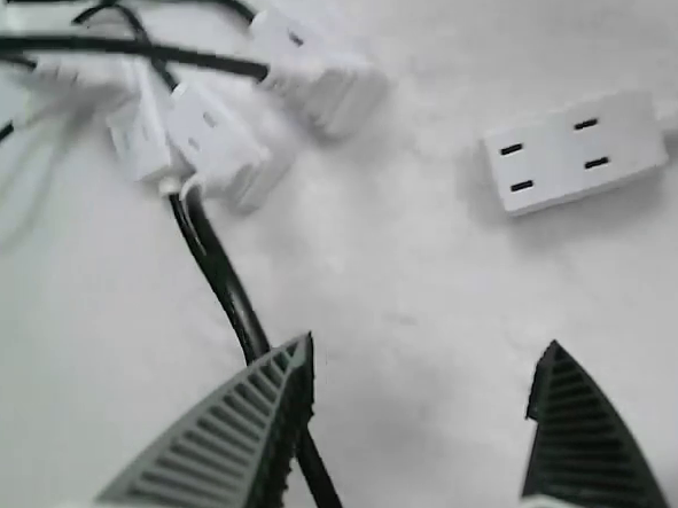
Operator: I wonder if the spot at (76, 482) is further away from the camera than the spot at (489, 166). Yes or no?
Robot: yes
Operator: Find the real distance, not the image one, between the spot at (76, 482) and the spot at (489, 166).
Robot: 29.6 cm
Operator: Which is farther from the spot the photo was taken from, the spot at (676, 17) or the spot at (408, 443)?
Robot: the spot at (408, 443)
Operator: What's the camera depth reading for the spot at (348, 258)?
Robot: 20.2 cm
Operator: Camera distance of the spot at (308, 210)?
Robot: 20.4 cm
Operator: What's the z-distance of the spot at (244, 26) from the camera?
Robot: 19.9 cm
